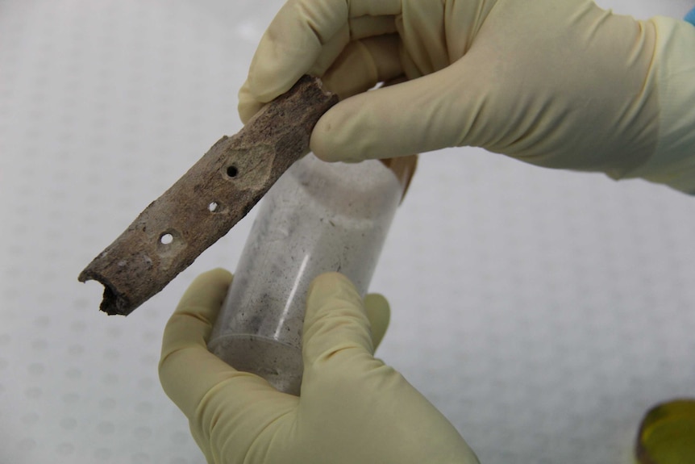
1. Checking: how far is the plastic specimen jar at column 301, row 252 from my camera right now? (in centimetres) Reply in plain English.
I'd say 37 cm.
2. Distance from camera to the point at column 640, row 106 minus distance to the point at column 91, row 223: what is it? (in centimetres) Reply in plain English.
My estimate is -10 cm.
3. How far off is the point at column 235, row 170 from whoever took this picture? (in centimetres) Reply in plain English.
Roughly 34 cm.
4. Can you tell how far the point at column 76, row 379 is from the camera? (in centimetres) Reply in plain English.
Estimated at 44 cm.
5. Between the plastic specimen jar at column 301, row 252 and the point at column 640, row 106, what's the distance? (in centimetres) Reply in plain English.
About 14 cm apart.
